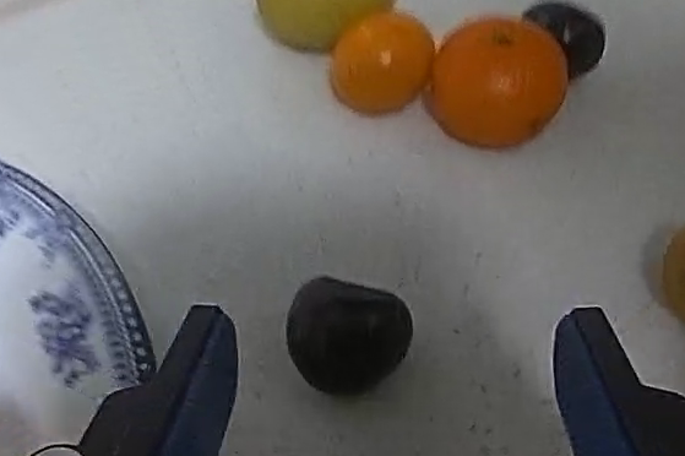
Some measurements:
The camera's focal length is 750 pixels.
If the small orange at (501,70) were pushed directly toward the centre of the photo, which way would it move in the image, right or left? left
Suppose another picture is butted against this photo's right edge. Is the small orange at (501,70) nearer that shared border than the opposite edge? yes
